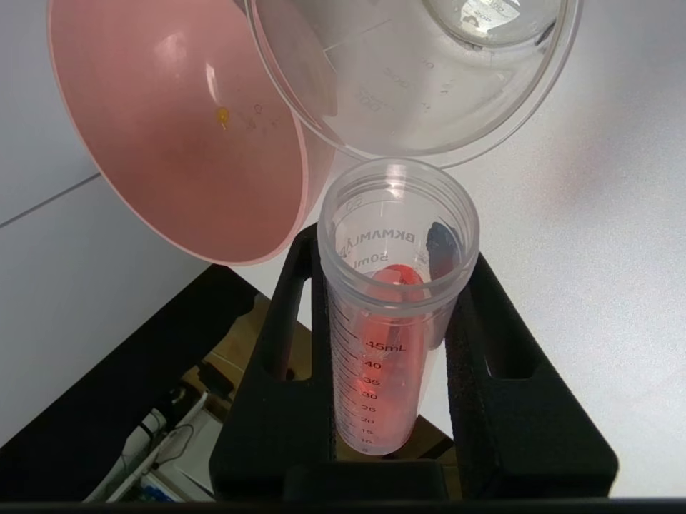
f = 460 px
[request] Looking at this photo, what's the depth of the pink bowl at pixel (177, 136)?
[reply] 27.6 cm
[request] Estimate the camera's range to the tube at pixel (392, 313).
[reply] 9.4 cm
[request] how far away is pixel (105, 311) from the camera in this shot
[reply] 58.8 cm
